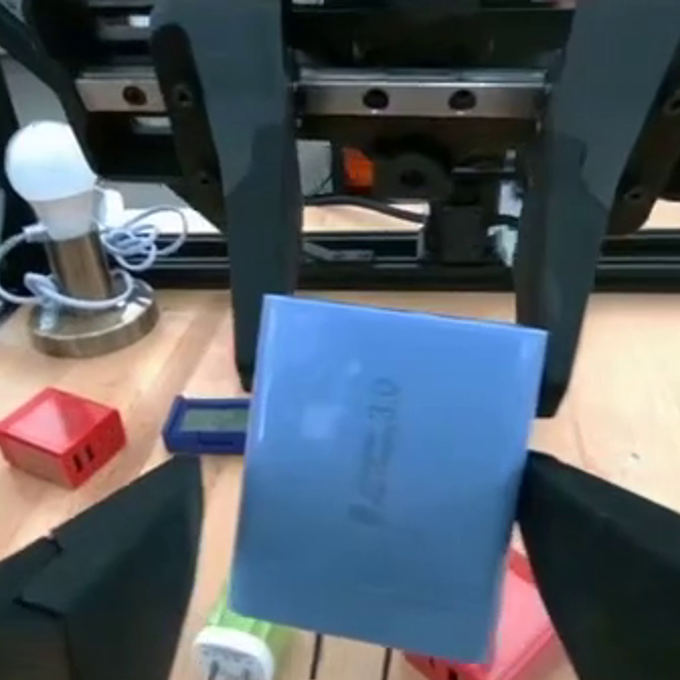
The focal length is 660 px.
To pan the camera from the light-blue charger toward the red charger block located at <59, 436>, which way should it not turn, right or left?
right
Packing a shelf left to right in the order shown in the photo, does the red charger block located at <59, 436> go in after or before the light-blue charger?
before
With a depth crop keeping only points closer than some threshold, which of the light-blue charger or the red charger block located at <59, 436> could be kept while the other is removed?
the light-blue charger
